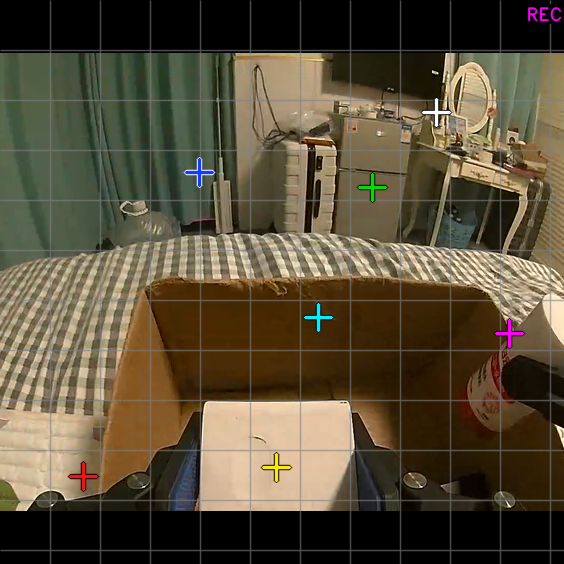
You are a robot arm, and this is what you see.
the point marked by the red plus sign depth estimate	6.5 inches.
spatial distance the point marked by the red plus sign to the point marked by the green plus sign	70.0 inches.
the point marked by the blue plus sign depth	77.0 inches.
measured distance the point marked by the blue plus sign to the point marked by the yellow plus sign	82.6 inches.
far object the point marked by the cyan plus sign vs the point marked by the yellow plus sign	The point marked by the cyan plus sign.
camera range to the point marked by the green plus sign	66.2 inches.
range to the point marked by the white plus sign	68.1 inches.
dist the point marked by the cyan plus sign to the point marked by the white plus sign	86.3 inches.
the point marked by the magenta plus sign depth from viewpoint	6.3 inches.
